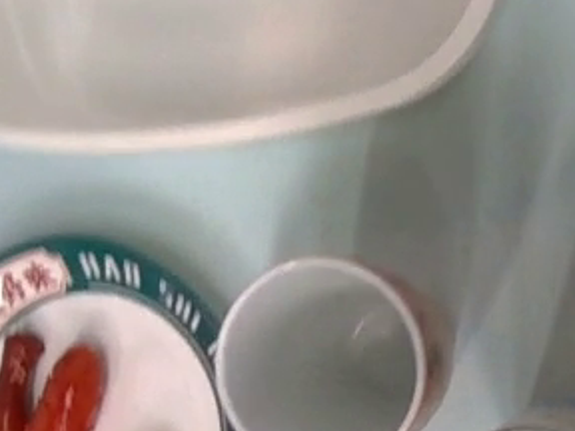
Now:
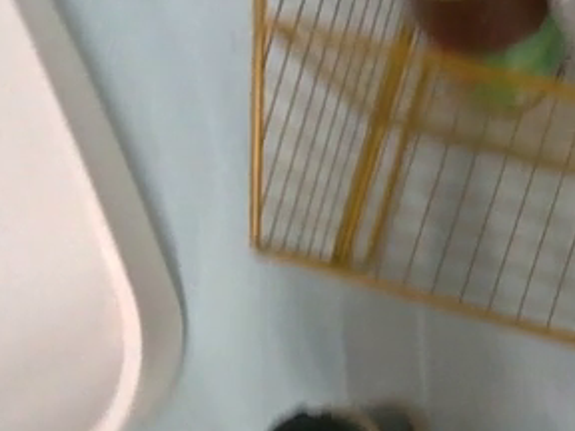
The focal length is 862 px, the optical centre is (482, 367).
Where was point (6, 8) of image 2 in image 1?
out of view
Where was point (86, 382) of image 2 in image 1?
[349, 40]
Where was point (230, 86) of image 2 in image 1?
out of view
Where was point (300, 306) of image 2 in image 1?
out of view
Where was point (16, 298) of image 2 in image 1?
out of view
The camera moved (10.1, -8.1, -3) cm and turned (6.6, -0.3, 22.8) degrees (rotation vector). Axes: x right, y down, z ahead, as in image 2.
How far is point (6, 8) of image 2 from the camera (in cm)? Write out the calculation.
Match in image 1: out of view, so can't triangulate
Depth ≈ 36.6 cm
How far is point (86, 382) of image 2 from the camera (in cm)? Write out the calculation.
Match in image 1: (349, 40)
Lens distortion: small
Without the rotation = (349, 40) rotated by (-6.6, 0.3, -22.8) degrees = (264, 220)
Parallax in x = 264 - 86 = 178 px
Pixels from centre = 264 - 482 = -218 px
Depth = (focal length × move right - pixels from centre × move ahead) / parallax = (862 × 10.1 - (-218) × (-3)) / 178 = (8706.2 - 654) / 178 = 8052.2 / 178 = 45.2 cm
